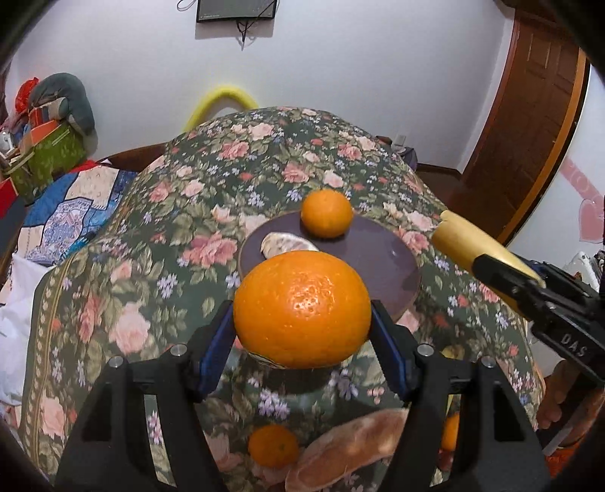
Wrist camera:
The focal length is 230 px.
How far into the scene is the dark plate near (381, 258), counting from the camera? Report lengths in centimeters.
25.8 cm

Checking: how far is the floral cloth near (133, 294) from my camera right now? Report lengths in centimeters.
17.4 cm

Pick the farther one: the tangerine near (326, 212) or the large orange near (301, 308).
The tangerine

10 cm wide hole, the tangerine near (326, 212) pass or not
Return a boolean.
True

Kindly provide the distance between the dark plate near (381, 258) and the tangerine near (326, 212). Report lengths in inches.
3.3 in

